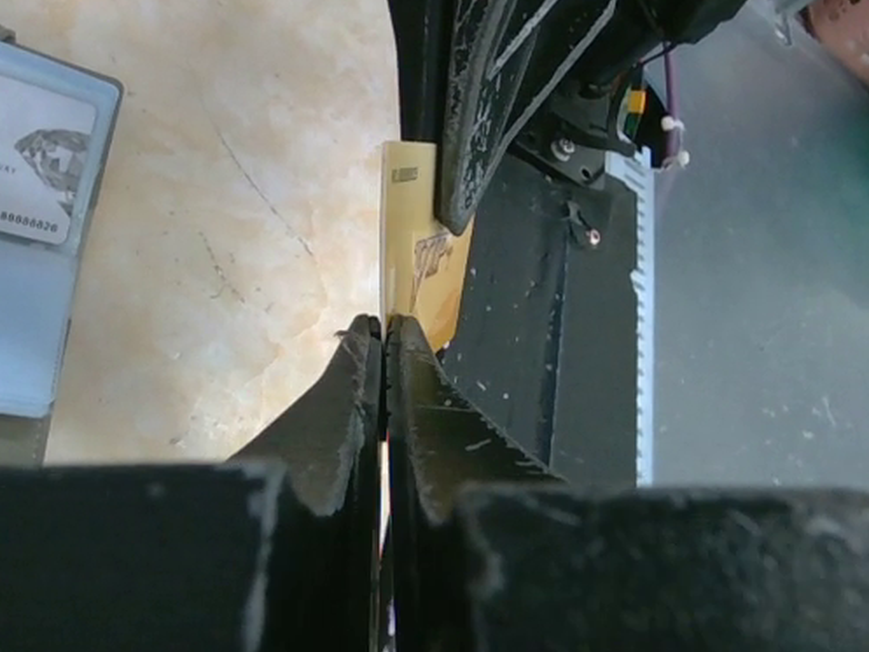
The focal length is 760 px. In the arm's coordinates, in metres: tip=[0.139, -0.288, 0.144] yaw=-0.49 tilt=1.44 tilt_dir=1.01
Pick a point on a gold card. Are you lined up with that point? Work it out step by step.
Gold card: at (425, 254)
Spot straight below the gripper: (192, 479)
Offset right in the picture ≈ 0.013 m
Offset up in the picture ≈ 0.024 m
Picture right, in the arm's axes = (cos(yaw), sin(yaw)) = (cos(-0.49), sin(-0.49)) = (0.882, -0.471)
Picture up, in the arm's axes = (-sin(yaw), cos(yaw)) = (0.471, 0.882)
Move = offset right × picture right + offset up × picture up = 0.013 × (0.882, -0.471) + 0.024 × (0.471, 0.882) = (0.023, 0.015) m
New position = tip + move = (0.139, -0.288) + (0.023, 0.015) = (0.162, -0.273) m
Length of the move = √(0.023² + 0.015²) = 0.027 m
Lined up (within 0.02 m)? 0.027 ≥ 0.02, so no
